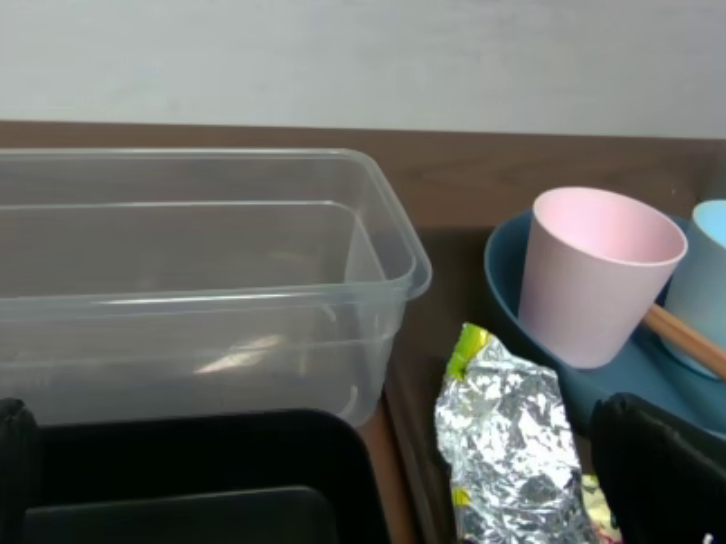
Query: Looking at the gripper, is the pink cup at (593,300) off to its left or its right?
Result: right
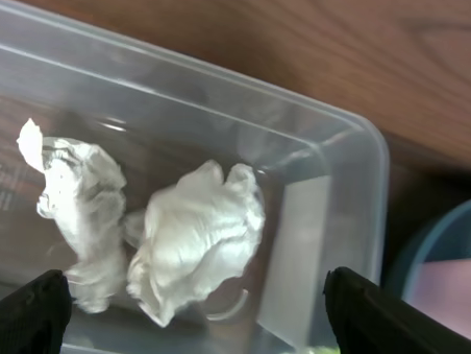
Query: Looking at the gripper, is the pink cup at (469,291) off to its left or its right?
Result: right
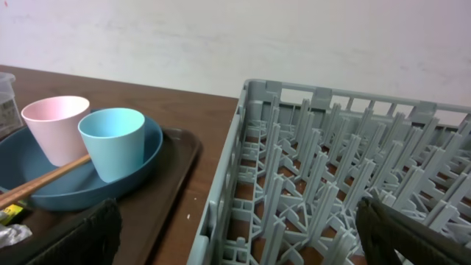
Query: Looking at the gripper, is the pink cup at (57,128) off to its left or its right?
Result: left
